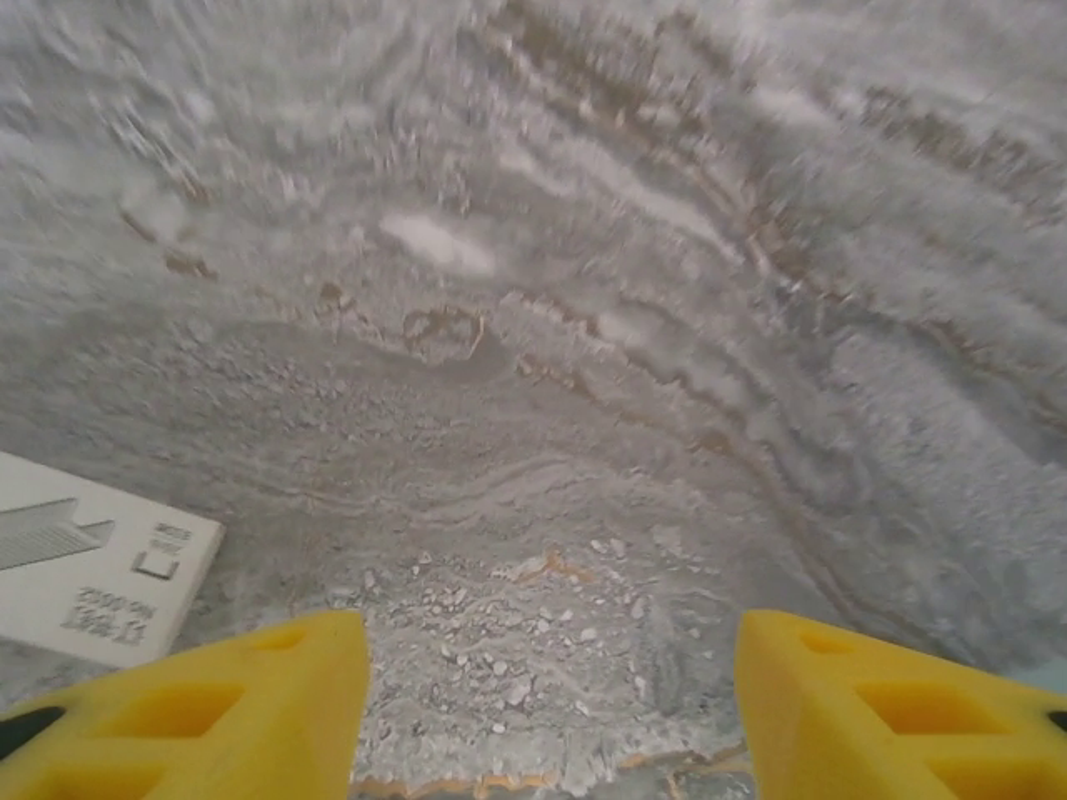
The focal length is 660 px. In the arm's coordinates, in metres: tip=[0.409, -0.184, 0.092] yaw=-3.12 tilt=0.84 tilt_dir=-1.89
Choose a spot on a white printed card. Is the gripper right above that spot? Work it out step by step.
White printed card: at (84, 575)
Going straight down, the gripper lands at: (447, 639)
Offset right in the picture ≈ -0.074 m
Offset up in the picture ≈ 0.012 m
Picture right, in the arm's axes = (cos(yaw), sin(yaw)) = (cos(-3.12), sin(-3.12)) = (-1.000, -0.022)
Picture up, in the arm's axes = (-sin(yaw), cos(yaw)) = (0.022, -1.000)
Move = offset right × picture right + offset up × picture up = -0.074 × (-1.000, -0.022) + 0.012 × (0.022, -1.000) = (0.074, -0.010) m
Goal = tip + move = (0.409, -0.184) + (0.074, -0.010) = (0.483, -0.194) m
Distance to move = √(0.074² + (-0.010)²) = 0.075 m
Lined up (within 0.02 m)? 0.075 ≥ 0.02, so no
